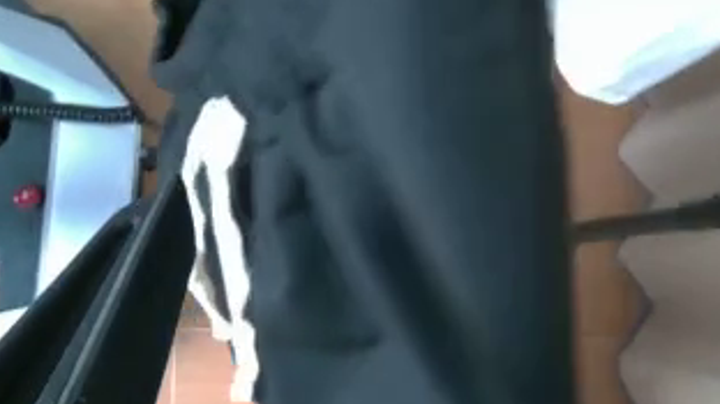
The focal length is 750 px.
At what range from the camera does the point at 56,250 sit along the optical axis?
936 mm

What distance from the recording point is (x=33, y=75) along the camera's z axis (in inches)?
37.97

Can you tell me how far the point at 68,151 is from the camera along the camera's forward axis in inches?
37.60

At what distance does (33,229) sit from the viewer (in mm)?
948

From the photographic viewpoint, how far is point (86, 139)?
37.82 inches

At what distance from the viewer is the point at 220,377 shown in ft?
3.915

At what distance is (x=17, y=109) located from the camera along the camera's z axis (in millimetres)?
955
